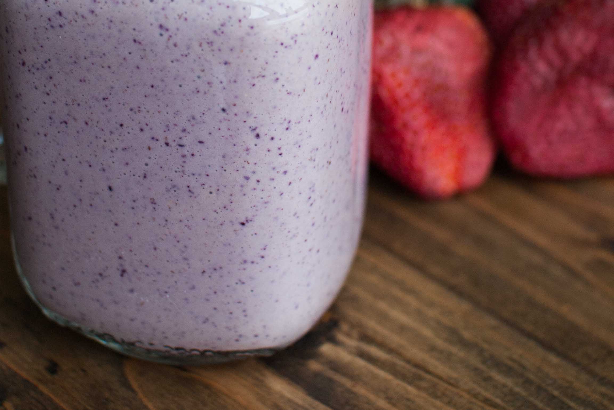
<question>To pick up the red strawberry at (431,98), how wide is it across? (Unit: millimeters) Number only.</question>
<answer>29</answer>
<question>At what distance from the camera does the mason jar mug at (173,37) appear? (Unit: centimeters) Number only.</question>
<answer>30.4</answer>
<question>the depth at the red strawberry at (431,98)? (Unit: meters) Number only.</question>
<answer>0.396</answer>
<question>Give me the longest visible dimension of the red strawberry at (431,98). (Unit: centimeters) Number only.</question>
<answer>4.9</answer>
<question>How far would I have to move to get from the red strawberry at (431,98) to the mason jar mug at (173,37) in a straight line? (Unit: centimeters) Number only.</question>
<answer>11.3</answer>
